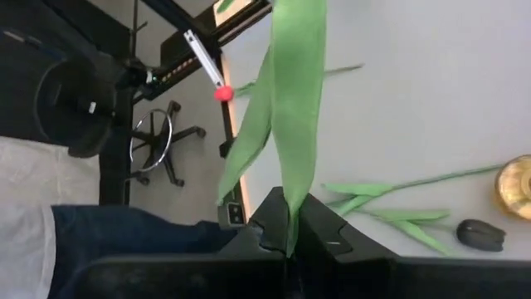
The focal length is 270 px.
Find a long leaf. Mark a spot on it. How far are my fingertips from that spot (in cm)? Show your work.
Where the fingertips would meet: pixel (292, 197), depth ≈ 10.9 cm
Long leaf: pixel (299, 15), depth ≈ 7.3 cm
Forward = object depth - fingertip depth = 7.3 - 10.9 = -3.6 cm
Right of the fingertips ≈ -0.2 cm
Down from the fingertips ≈ -5.6 cm
Straight-line distance = √(forward² + right² + down²) = √((-3.6)² + (-0.2)² + (-5.6)²) = 6.7 cm
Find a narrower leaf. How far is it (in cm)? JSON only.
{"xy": [392, 215], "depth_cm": 38.9}
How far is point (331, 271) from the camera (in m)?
0.061
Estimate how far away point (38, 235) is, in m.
0.535
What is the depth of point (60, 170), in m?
1.778
